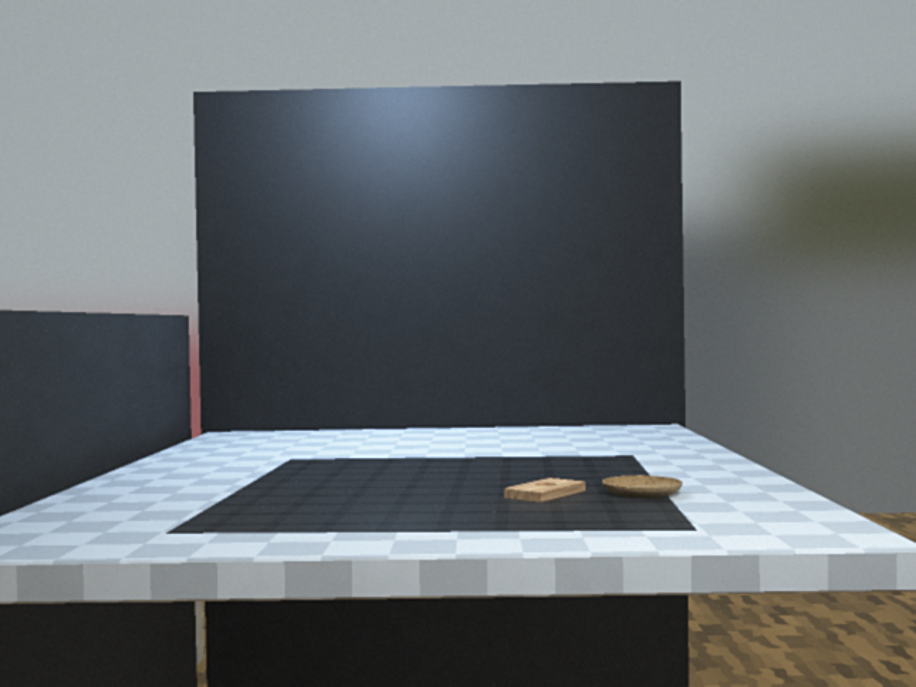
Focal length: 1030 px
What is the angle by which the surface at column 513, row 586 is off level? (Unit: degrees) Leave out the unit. 90
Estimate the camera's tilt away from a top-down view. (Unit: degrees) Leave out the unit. 89
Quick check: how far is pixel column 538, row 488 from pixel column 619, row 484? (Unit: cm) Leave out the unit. 9.1
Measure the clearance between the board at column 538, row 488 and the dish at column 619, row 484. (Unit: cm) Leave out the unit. 1.8
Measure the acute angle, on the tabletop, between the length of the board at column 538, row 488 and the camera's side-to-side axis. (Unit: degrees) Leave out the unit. 50
